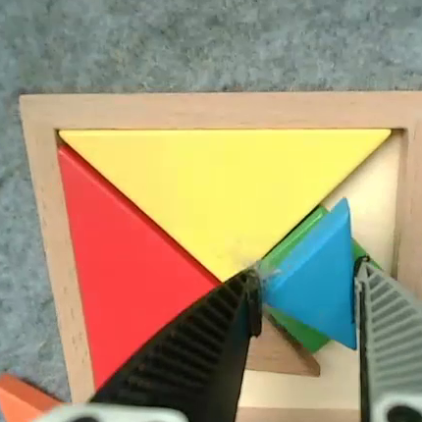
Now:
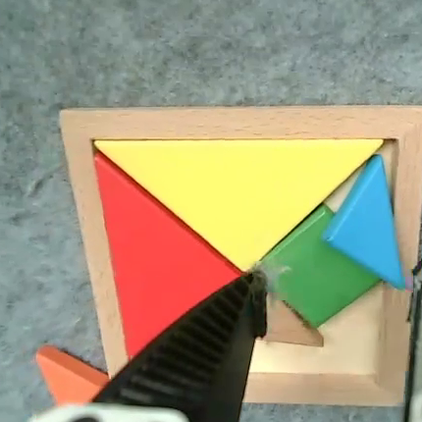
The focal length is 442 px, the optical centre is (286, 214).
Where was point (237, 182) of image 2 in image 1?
[223, 178]
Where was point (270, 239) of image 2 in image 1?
[261, 246]
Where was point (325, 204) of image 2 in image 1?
[322, 206]
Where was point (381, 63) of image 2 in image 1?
[388, 42]
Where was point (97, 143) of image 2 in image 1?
[62, 134]
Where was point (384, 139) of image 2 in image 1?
[391, 129]
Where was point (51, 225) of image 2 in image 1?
[10, 230]
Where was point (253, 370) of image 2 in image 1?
[242, 401]
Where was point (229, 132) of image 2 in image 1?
[213, 120]
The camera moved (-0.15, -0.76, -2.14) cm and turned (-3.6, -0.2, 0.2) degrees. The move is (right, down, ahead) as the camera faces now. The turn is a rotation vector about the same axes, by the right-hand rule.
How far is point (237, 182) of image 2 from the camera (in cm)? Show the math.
Same point in image 1: (223, 178)
Lens distortion: small
Without the rotation = (223, 178) rotated by (3.6, 0.2, -0.2) degrees = (224, 150)
Parallax in y = 150 - 182 = -32 px
Pixels from centre = 150 - 214 = -64 px
Depth = (focal length × move down - pixels from centre × move ahead) / parallax = (442 × (-0.76) - (-64) × (-2.14)) / (-32) = (-335.92 - 136.96) / (-32) = -472.88 / (-32) = 14.8 cm
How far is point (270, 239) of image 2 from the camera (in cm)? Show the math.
Same point in image 1: (261, 246)
Lens distortion: small
Without the rotation = (261, 246) rotated by (3.6, 0.2, -0.2) degrees = (263, 218)
Parallax in y = 218 - 239 = -21 px
Pixels from centre = 218 - 214 = 4 px
Depth = (focal length × move down - pixels from centre × move ahead) / parallax = (442 × (-0.76) - 4 × (-2.14)) / (-21) = (-335.92 - (-8.56)) / (-21) = -327.36 / (-21) = 15.6 cm
